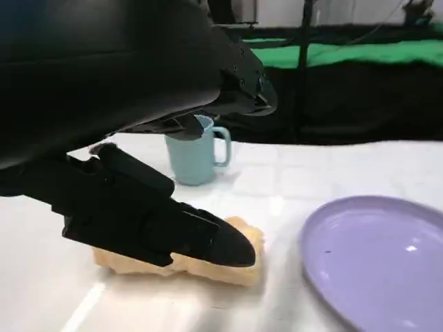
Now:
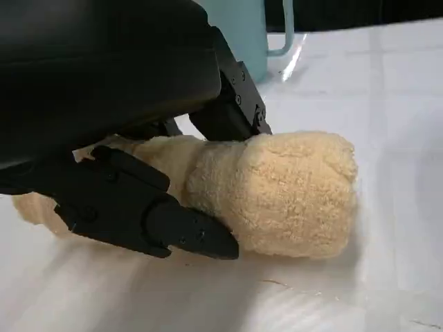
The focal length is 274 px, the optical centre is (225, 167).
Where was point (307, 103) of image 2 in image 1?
[238, 200]
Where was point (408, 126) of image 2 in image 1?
[290, 219]
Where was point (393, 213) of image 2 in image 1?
[278, 269]
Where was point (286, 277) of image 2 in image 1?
[227, 303]
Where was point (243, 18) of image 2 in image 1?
[201, 148]
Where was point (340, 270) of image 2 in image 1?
[252, 298]
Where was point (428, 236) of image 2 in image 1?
[291, 279]
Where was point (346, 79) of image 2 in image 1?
[261, 184]
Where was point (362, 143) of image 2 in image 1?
[267, 229]
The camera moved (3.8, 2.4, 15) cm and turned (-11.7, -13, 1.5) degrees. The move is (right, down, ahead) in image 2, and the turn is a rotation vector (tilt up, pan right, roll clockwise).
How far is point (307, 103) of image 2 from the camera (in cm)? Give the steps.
Same point in image 1: (238, 200)
Lens distortion: small
Corrected for the turn = (238, 200) rotated by (11.7, 13, -1.5) degrees = (302, 143)
Parallax in y = 143 - 103 = 40 px
Pixels from centre = 143 - 167 = -24 px
Depth = (focal length * move down - pixels from centre * move ahead) / parallax = (274 * 2.4 - (-24) * 15) / 40 = (657.6 - (-360)) / 40 = 1017.6 / 40 = 25.4 cm
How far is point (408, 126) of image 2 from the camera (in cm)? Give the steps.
Same point in image 1: (290, 219)
Lens distortion: small
Corrected for the turn = (290, 219) rotated by (11.7, 13, -1.5) degrees = (360, 161)
Parallax in x = 360 - 408 = -48 px
Pixels from centre = 360 - 225 = 135 px
Depth = (focal length * move right - pixels from centre * move ahead) / parallax = (274 * 3.8 - 135 * 15) / (-48) = (1041.2 - 2025) / (-48) = -983.8 / (-48) = 20.5 cm
